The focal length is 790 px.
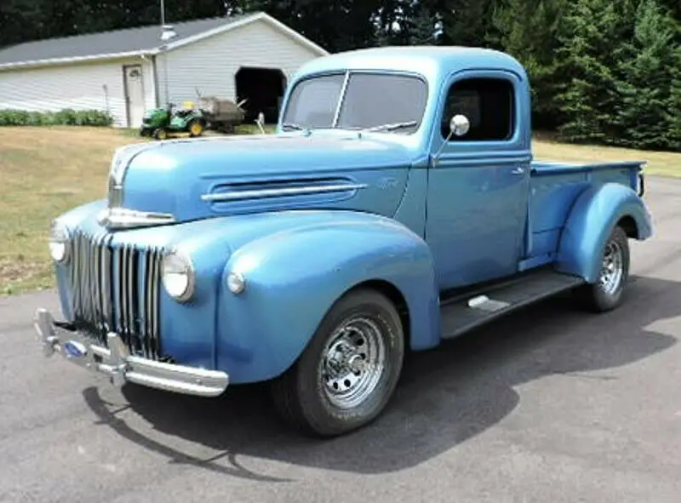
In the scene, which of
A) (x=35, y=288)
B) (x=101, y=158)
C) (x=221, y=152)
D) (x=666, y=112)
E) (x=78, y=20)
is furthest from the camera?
(x=78, y=20)

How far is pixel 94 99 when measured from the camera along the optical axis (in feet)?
98.5

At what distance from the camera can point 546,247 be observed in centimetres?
643

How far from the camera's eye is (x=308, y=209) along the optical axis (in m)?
4.54

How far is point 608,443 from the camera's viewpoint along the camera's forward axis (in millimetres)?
4102

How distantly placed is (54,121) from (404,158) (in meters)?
26.0

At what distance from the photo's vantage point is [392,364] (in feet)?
14.6

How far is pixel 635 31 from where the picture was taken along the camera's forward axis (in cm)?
2983

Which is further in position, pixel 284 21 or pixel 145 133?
pixel 284 21

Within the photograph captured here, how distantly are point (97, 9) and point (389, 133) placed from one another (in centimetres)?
4920

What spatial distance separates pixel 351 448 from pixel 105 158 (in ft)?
54.2

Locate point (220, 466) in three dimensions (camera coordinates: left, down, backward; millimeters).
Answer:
(585, 1054, -3869)

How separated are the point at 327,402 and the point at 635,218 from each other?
13.3ft

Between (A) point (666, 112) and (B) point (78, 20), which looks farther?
(B) point (78, 20)

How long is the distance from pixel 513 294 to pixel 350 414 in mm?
2134

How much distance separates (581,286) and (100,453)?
4146mm

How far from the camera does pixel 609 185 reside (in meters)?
6.80

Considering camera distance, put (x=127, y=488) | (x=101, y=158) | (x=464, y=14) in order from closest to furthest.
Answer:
(x=127, y=488), (x=101, y=158), (x=464, y=14)

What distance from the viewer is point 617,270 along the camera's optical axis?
6.94 meters

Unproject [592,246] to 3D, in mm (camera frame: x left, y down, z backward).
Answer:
(-2018, -41, -6344)

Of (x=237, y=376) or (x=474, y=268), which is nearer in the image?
(x=237, y=376)

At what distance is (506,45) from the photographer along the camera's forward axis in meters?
34.1

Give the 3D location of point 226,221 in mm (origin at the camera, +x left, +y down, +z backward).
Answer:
(601, -156, -4148)
